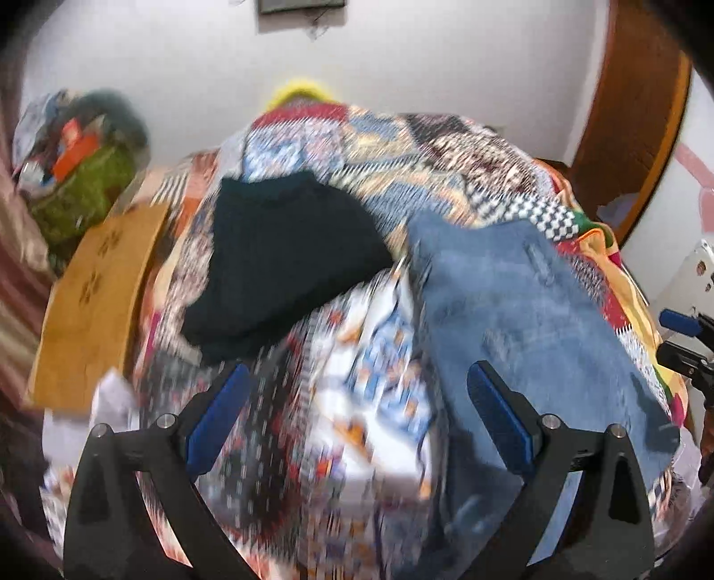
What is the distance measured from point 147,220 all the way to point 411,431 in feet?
2.144

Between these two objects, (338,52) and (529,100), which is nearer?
(338,52)

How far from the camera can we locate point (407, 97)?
1.191m

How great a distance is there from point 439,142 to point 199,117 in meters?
1.202

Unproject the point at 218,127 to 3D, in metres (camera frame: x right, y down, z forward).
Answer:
(-0.704, -0.812, 1.084)

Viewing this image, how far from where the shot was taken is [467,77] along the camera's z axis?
1110mm

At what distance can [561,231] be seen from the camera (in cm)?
38.6

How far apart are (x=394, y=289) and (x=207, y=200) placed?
438 millimetres

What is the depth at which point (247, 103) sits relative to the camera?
1.037 m

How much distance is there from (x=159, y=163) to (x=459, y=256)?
1.617 meters

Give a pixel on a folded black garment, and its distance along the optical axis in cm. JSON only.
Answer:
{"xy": [282, 263], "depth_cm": 30.0}

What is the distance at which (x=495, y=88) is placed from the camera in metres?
1.166

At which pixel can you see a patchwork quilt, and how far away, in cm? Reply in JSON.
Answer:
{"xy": [357, 339], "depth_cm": 22.3}

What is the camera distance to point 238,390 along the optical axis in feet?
0.313

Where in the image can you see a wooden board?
[93,303]

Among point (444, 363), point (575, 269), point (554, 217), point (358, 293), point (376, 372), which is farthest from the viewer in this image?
point (554, 217)

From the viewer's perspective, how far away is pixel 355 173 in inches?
19.90

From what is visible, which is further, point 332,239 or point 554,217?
point 554,217

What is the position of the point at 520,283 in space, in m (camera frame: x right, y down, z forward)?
(0.134, -0.003, 0.195)

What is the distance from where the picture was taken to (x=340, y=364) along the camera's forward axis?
213 millimetres
